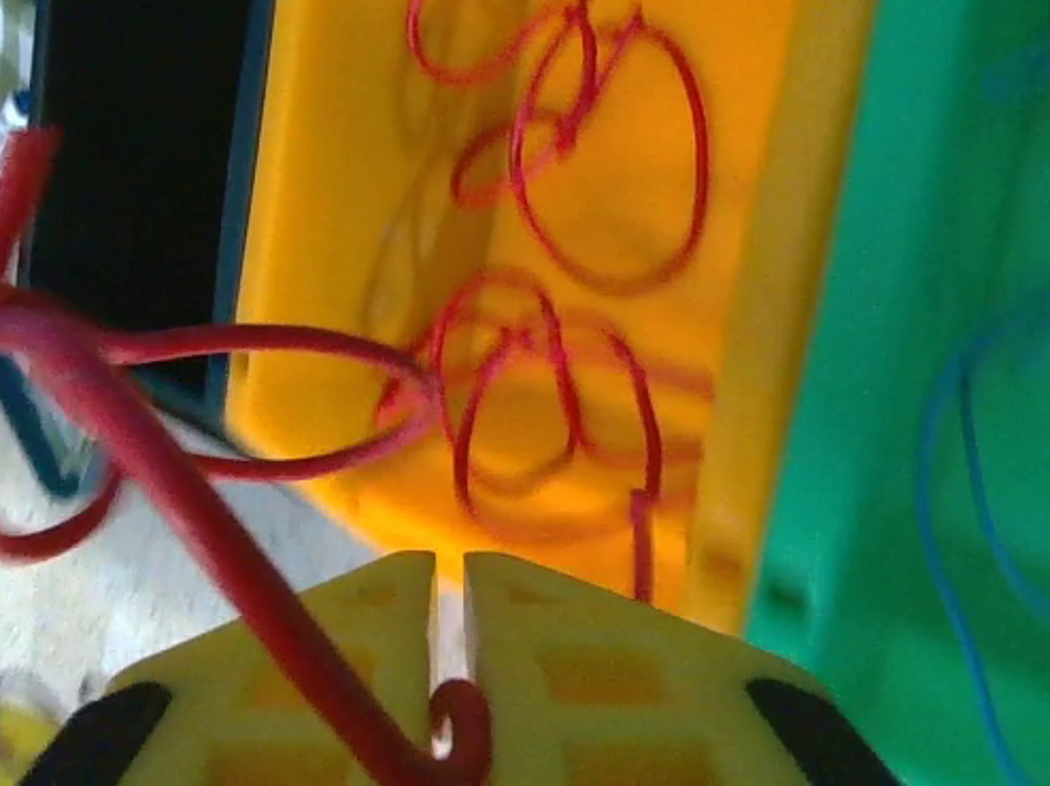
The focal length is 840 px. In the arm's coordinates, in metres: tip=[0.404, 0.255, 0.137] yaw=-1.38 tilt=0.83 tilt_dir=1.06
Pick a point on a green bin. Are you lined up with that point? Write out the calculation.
Green bin: pixel (970, 43)
Spot straight below the gripper: (795, 453)
Error right in the picture ≈ 0.046 m
Error up in the picture ≈ 0.063 m
Picture right, in the arm's axes = (cos(yaw), sin(yaw)) = (cos(-1.38), sin(-1.38)) = (0.190, -0.982)
Picture up, in the arm's axes = (-sin(yaw), cos(yaw)) = (0.982, 0.190)
Move = error right · picture right + error up · picture up = 0.046 · (0.190, -0.982) + 0.063 · (0.982, 0.190) = (0.071, -0.033) m
Goal = tip + move = (0.404, 0.255) + (0.071, -0.033) = (0.475, 0.222) m
Distance to move = √(0.071² + (-0.033)²) = 0.078 m
Lined up (within 0.02 m)? 0.078 ≥ 0.02, so no
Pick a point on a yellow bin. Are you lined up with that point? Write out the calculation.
Yellow bin: pixel (375, 20)
Spot straight below the gripper: (795, 453)
Error right in the picture ≈ -0.071 m
Error up in the picture ≈ 0.098 m
Picture right, in the arm's axes = (cos(yaw), sin(yaw)) = (cos(-1.38), sin(-1.38)) = (0.190, -0.982)
Picture up, in the arm's axes = (-sin(yaw), cos(yaw)) = (0.982, 0.190)
Move = error right · picture right + error up · picture up = -0.071 · (0.190, -0.982) + 0.098 · (0.982, 0.190) = (0.083, 0.088) m
Goal = tip + move = (0.404, 0.255) + (0.083, 0.088) = (0.487, 0.343) m
Distance to move = √(0.083² + 0.088²) = 0.121 m
Lined up (within 0.02 m)? 0.121 ≥ 0.02, so no
